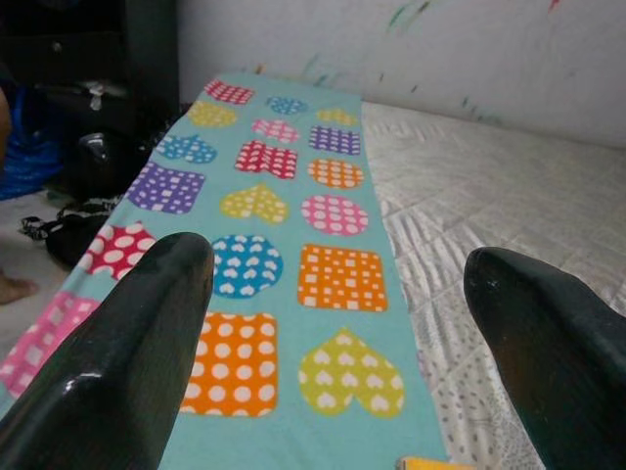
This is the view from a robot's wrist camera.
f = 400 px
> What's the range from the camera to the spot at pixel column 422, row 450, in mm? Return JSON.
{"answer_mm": 413}
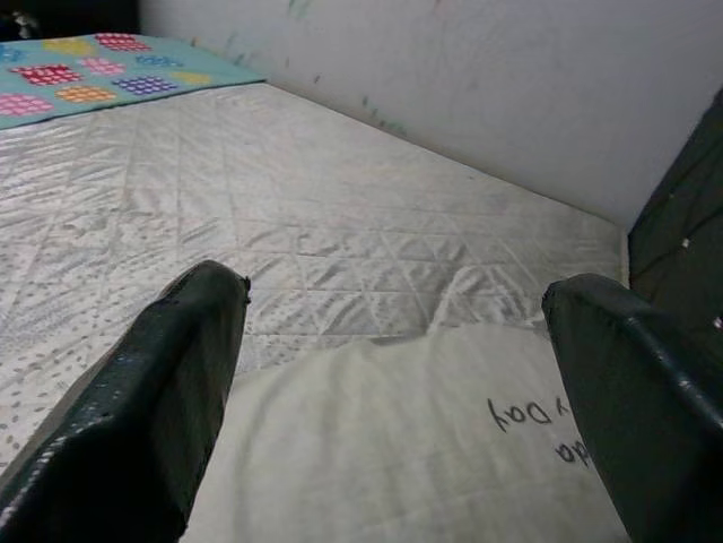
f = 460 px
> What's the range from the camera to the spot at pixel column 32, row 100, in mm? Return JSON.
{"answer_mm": 1049}
